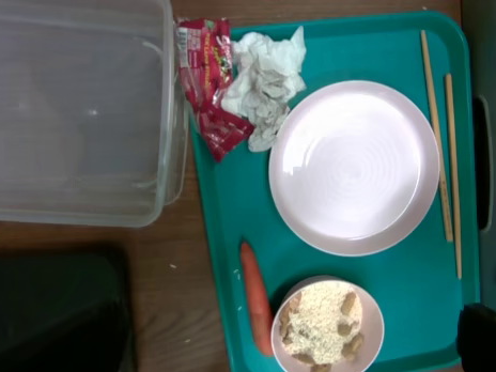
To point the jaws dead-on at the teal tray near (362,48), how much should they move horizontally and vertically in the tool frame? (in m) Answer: 0.074 m to the right, 0.048 m up
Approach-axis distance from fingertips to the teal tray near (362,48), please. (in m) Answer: 0.333 m
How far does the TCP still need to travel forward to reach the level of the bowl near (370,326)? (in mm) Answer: 212 mm
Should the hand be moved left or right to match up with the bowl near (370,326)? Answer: Right
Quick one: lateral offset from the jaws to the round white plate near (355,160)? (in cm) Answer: 6.8 cm to the right
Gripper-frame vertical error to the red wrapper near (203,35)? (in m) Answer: 0.062 m up
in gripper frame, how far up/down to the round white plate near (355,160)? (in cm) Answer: 6.5 cm down
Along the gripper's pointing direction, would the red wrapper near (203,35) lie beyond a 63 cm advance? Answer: No
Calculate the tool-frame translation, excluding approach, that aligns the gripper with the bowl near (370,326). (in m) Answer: 0.086 m to the right, 0.233 m down
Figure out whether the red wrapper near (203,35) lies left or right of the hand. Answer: Left
